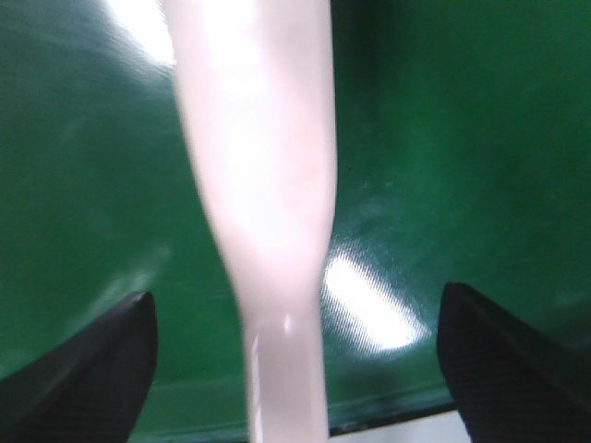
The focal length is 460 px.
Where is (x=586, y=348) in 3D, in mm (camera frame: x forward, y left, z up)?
(205, -130, -64)

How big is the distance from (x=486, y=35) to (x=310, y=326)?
0.379ft

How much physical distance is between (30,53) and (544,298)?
0.225m

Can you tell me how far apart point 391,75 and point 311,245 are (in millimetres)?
71

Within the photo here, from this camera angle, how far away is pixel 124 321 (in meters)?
0.096

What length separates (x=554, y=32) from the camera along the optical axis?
0.158m

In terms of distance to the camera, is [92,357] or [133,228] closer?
[92,357]

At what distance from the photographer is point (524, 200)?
18.1 cm

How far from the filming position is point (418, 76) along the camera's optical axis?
0.164 meters

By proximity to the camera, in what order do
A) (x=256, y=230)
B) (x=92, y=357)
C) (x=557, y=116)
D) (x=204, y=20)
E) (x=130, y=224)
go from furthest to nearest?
(x=130, y=224), (x=557, y=116), (x=256, y=230), (x=204, y=20), (x=92, y=357)

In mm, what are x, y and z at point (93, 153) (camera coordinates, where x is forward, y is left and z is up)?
(179, 79, 21)

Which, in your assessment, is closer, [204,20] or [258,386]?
[204,20]

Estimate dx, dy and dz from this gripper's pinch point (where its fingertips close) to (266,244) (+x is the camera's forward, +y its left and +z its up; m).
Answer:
(0.015, 0.009, 0.019)

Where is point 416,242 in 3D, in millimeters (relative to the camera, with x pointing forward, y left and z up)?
(190, -51, -15)

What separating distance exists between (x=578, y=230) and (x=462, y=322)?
4.63 inches

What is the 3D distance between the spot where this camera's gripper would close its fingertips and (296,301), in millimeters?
23

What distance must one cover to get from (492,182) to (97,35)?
0.156m

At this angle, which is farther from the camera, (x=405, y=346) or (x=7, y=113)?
(x=405, y=346)

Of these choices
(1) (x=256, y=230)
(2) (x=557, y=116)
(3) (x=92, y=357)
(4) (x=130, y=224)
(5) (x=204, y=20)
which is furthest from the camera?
(4) (x=130, y=224)

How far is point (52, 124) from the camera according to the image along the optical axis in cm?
17.5

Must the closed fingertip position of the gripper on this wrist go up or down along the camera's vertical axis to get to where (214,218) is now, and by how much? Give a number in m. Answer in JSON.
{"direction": "up", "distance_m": 0.026}

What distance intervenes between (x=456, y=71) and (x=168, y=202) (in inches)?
4.74

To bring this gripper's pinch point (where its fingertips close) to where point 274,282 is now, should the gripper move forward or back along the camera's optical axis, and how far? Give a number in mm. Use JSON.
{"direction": "forward", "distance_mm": 21}

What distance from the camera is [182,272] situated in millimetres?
199

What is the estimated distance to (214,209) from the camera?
0.446ft

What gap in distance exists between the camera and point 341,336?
0.686ft

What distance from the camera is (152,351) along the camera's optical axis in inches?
4.36
